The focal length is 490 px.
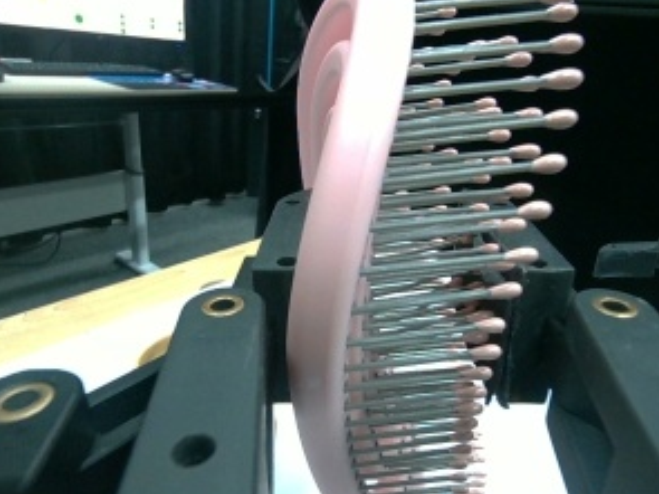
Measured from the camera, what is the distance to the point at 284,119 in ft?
4.95

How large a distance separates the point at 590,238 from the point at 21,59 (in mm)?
1671

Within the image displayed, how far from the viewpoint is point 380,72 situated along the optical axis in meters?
0.07

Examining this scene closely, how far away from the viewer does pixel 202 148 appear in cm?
249.6

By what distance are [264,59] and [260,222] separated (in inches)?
45.87

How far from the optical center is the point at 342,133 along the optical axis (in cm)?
7.2

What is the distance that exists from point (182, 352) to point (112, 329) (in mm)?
392

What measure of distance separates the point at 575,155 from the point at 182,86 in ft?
3.44

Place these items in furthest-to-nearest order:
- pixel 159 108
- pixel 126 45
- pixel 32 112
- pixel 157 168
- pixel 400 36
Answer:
1. pixel 157 168
2. pixel 126 45
3. pixel 159 108
4. pixel 32 112
5. pixel 400 36

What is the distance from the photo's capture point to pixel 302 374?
3.00 inches

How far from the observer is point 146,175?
235.8 centimetres

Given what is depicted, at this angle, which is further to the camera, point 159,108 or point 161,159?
point 161,159

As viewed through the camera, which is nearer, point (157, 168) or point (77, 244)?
point (77, 244)

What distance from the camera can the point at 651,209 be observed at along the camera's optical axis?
96.5 centimetres

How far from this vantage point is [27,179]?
1.80 meters

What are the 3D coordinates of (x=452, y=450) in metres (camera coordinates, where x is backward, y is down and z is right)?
(-0.092, 0.040, 0.024)

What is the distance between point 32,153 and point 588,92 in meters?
1.77

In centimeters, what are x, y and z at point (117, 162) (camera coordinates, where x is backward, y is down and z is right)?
(-199.1, -33.9, -84.2)

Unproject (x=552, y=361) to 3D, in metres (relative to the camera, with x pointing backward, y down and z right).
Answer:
(-0.084, 0.020, 0.040)

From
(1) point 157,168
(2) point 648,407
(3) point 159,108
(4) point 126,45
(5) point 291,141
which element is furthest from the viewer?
(1) point 157,168

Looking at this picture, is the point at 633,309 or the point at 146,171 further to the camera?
the point at 146,171

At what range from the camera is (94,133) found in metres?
1.89

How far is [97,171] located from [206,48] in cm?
78.9
